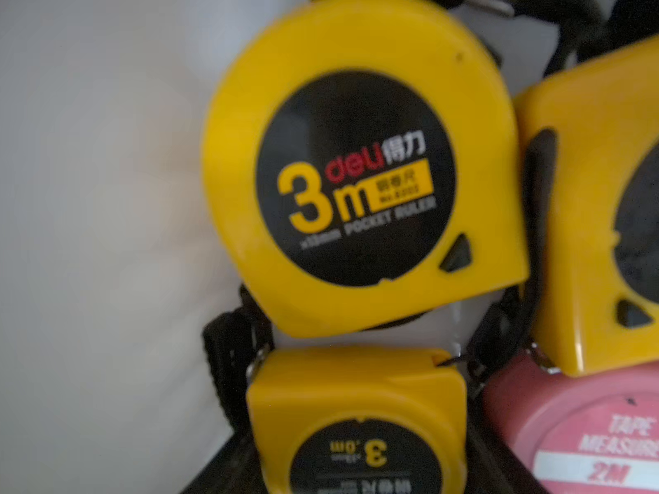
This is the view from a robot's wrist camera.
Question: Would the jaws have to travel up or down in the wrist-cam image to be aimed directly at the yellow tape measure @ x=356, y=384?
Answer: Up, in the image.

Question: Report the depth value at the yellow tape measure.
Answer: I'd estimate 0.068m.

